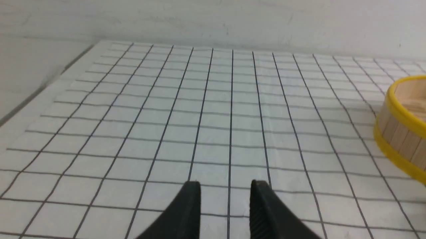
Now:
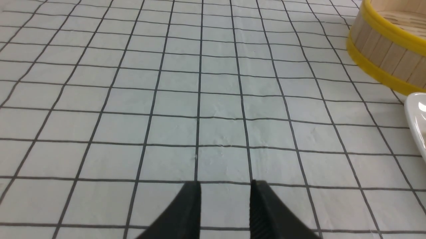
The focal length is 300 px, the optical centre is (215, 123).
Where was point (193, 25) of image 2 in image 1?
[223, 113]
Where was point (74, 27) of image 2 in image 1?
[115, 117]
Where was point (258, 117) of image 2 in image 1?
hidden
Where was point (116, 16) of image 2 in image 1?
[154, 106]
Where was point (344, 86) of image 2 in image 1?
[376, 182]
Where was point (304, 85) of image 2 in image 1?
[334, 180]
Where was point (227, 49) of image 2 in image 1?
[255, 138]
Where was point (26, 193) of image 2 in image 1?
out of view
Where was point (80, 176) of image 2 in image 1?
out of view
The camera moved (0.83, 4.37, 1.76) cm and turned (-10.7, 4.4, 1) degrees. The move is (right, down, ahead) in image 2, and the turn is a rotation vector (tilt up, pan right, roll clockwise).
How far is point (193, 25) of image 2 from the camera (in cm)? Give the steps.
Match in image 1: (223, 113)
Lens distortion: small
With the camera's turn undone = (223, 113) rotated by (10.7, -4.4, -1) degrees = (199, 56)
Disparity in y = 56 - 25 = 31 px
Pixels from centre = 56 - 123 = -67 px
Depth = (focal length * move down - pixels from centre * move ahead) / disparity = (300 * 4.37 - (-67) * 1.76) / 31 = (1311 - (-117.92)) / 31 = 1428.92 / 31 = 46.1 cm
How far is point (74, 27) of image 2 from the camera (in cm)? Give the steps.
Match in image 1: (115, 117)
Lens distortion: small
With the camera's turn undone = (115, 117) rotated by (10.7, -4.4, -1) degrees = (86, 61)
Disparity in y = 61 - 27 = 34 px
Pixels from centre = 61 - 123 = -62 px
Depth = (focal length * move down - pixels from centre * move ahead) / disparity = (300 * 4.37 - (-62) * 1.76) / 34 = (1311 - (-109.12)) / 34 = 1420.12 / 34 = 41.8 cm
